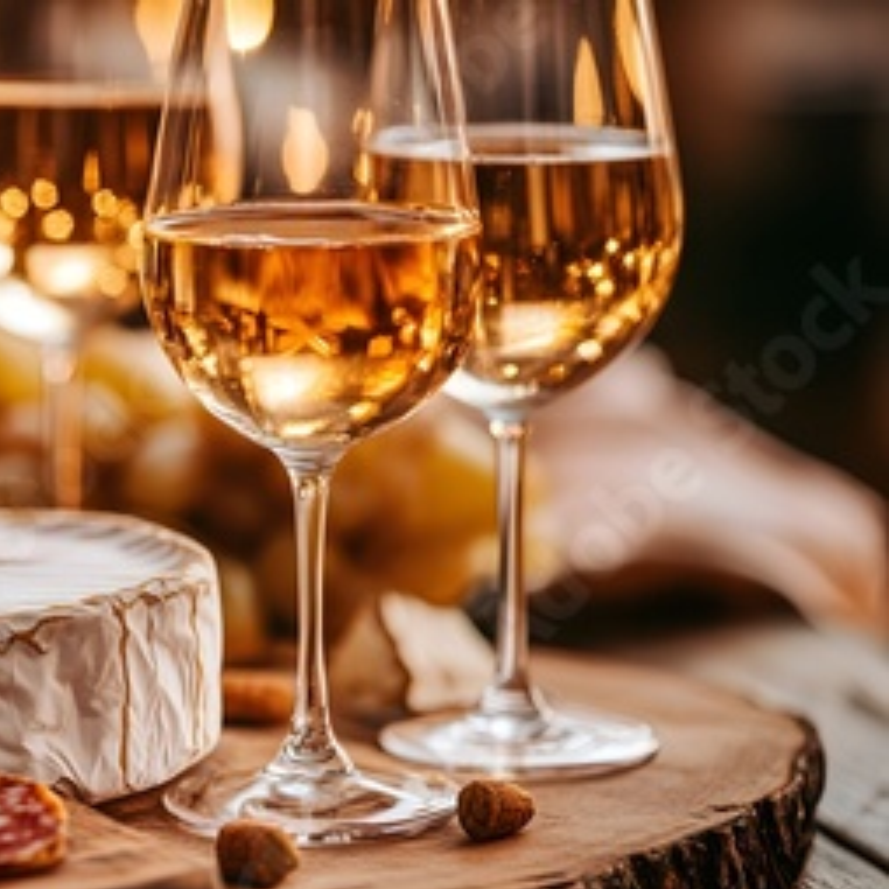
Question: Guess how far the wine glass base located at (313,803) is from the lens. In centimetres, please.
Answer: Estimated at 94.2 cm.

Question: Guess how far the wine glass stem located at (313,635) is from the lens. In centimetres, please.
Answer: Estimated at 94.1 cm.

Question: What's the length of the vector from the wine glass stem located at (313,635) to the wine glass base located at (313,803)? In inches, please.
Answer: About 1.6 in.

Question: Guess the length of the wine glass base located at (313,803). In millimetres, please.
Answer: About 71 mm, I think.

